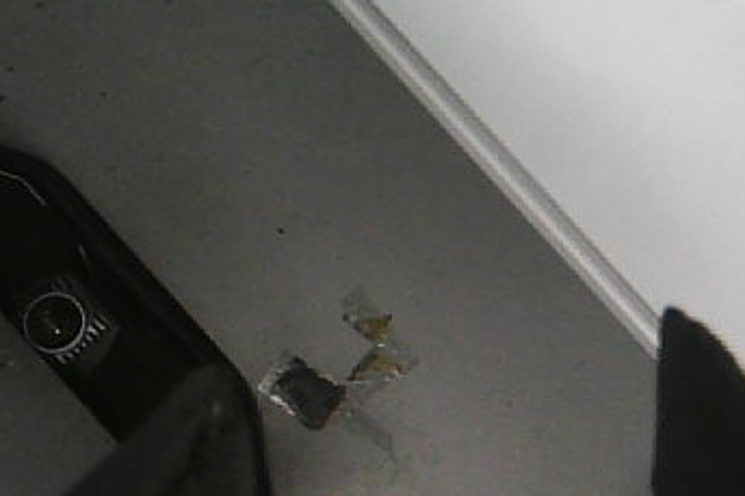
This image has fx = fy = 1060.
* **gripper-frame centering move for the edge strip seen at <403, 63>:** left by 20 mm, then down by 52 mm
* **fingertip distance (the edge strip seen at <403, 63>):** 335 mm
